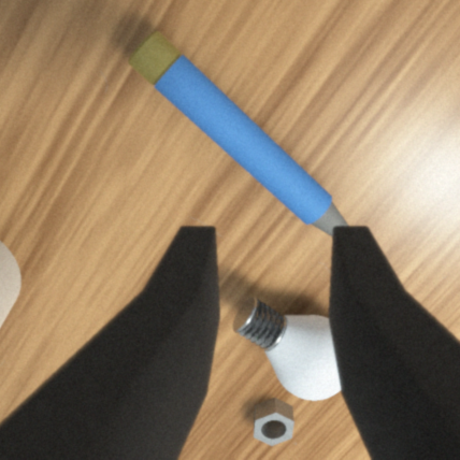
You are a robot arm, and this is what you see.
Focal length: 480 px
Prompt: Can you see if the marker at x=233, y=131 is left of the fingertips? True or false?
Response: true

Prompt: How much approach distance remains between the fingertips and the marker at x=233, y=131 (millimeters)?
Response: 80 mm

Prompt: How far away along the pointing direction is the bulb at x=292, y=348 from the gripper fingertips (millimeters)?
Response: 68 mm

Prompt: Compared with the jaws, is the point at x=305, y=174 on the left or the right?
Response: right

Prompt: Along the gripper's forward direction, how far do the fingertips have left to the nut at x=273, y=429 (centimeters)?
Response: 9.1 cm

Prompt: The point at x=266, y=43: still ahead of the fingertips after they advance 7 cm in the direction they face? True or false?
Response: true

